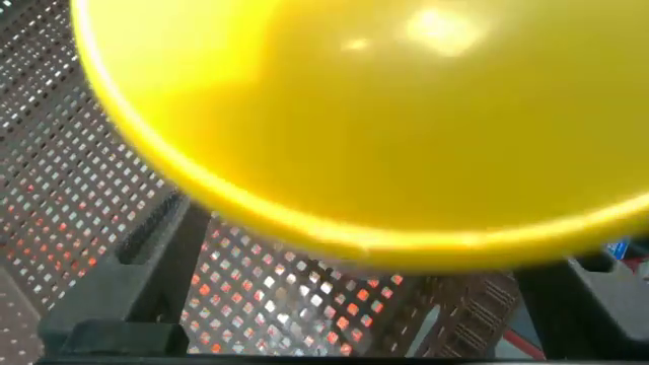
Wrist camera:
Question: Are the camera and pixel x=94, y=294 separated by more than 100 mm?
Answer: nope

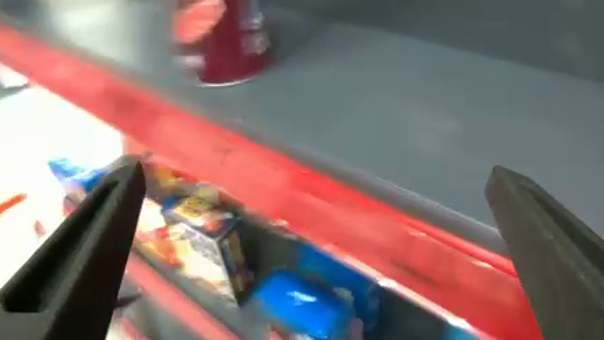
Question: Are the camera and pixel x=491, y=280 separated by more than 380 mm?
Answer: nope

